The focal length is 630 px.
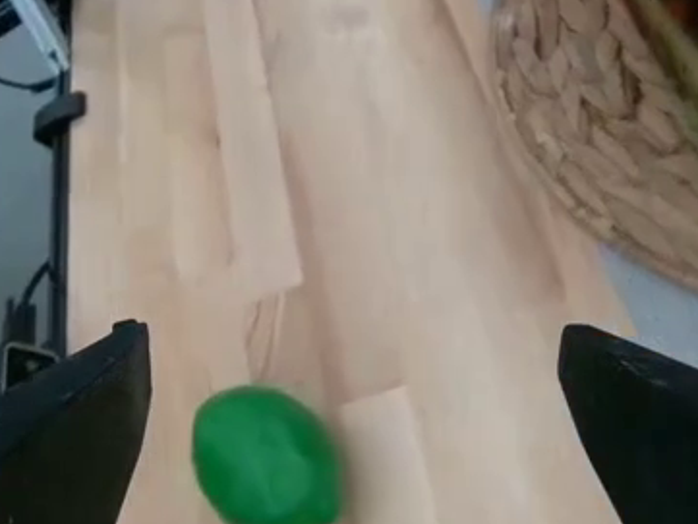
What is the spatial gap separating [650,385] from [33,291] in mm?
474

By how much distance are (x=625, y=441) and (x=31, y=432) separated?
0.079 m

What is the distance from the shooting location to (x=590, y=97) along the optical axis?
1.127 feet

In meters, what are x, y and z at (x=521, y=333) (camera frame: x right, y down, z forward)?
(0.087, 0.036, 0.326)

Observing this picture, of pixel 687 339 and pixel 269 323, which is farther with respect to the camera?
pixel 269 323

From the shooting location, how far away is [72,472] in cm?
7.5

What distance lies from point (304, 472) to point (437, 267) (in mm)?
134

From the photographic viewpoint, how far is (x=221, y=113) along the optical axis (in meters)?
0.470

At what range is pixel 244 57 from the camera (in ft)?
1.581

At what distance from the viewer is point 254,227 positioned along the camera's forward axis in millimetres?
419

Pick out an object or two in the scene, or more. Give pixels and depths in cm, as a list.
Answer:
- lime (267, 463): 29.2 cm

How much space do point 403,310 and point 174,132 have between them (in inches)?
9.74

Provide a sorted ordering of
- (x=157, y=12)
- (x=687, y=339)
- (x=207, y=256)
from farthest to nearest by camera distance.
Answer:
(x=157, y=12), (x=207, y=256), (x=687, y=339)

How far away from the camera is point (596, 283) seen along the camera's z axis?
320 millimetres

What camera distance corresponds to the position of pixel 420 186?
379 millimetres

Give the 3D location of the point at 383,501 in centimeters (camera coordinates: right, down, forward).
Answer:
(1.7, 12.2, 32.3)

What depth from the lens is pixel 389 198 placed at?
38.5 centimetres

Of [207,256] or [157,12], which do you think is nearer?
[207,256]
